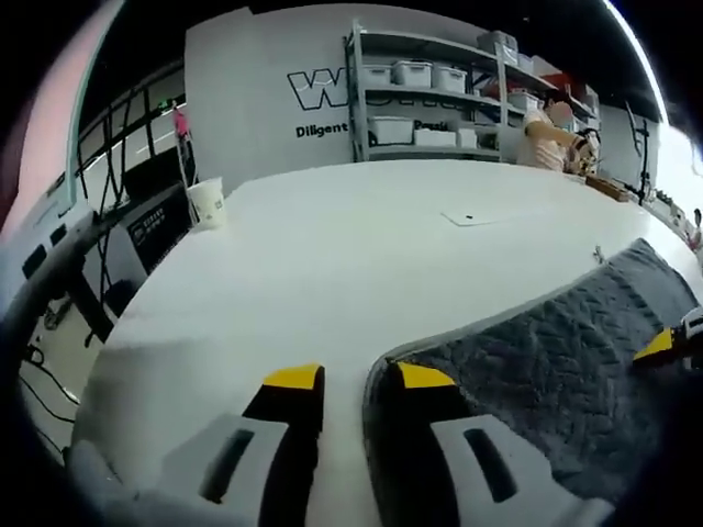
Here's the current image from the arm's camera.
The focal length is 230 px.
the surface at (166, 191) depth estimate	1.56 m.
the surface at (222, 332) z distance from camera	0.16 m.
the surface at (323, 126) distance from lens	2.09 m.
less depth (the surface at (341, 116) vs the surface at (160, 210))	The surface at (160, 210).
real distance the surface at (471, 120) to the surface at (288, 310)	3.16 m.
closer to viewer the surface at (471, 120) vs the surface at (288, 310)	The surface at (288, 310).
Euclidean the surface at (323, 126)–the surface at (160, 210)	1.80 m.
